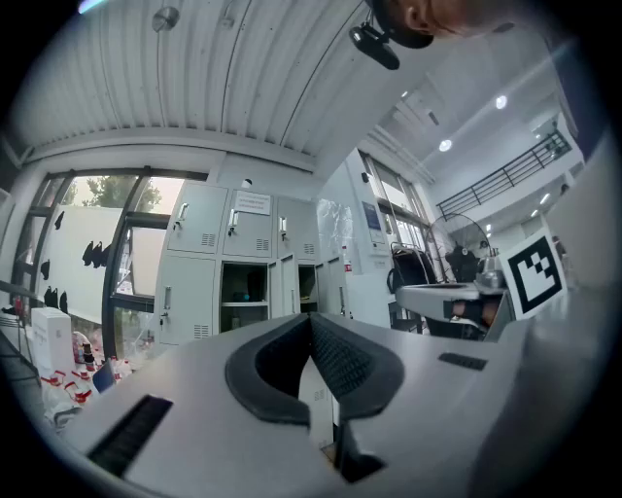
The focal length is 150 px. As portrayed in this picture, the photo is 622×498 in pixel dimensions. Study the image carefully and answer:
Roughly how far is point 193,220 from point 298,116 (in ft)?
4.882

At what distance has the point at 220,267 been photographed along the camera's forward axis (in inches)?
25.66

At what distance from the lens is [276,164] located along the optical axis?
1.646 m

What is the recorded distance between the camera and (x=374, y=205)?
2.306 metres

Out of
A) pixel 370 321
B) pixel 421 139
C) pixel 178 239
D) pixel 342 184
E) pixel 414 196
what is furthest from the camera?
pixel 414 196

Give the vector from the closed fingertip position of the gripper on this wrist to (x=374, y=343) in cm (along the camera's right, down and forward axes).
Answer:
(2.5, -0.2, -4.6)

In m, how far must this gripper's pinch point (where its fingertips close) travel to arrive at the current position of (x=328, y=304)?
0.686

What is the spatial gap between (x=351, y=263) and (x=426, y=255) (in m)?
1.801

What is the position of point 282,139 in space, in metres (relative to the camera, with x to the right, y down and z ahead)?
(-0.335, -1.269, 1.528)

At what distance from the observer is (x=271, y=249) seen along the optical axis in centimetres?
80.9

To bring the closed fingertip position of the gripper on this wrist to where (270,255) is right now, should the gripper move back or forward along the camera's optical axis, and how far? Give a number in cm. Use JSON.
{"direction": "forward", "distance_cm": 68.4}

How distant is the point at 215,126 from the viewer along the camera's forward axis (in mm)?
1192

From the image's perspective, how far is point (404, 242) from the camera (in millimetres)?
2983

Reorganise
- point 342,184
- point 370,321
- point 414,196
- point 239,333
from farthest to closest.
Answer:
point 414,196
point 342,184
point 370,321
point 239,333

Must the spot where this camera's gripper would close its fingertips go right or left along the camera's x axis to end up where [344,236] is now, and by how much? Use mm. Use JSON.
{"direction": "right", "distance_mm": 279}

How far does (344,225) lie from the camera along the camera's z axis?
1250 mm

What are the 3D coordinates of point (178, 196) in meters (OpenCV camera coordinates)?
(-0.748, -0.273, 0.644)

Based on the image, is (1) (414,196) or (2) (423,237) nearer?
(2) (423,237)

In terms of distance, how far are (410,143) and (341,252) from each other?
5180 millimetres

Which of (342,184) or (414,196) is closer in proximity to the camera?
(342,184)

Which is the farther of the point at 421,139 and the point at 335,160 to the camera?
the point at 421,139

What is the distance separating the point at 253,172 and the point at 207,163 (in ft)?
1.806

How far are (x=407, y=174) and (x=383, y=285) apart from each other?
18.770ft

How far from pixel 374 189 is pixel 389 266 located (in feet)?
6.689

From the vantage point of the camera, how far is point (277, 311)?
0.637 meters

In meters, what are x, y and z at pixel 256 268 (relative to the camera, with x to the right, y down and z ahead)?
(-0.362, 0.161, 0.942)

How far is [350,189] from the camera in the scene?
7.053 feet
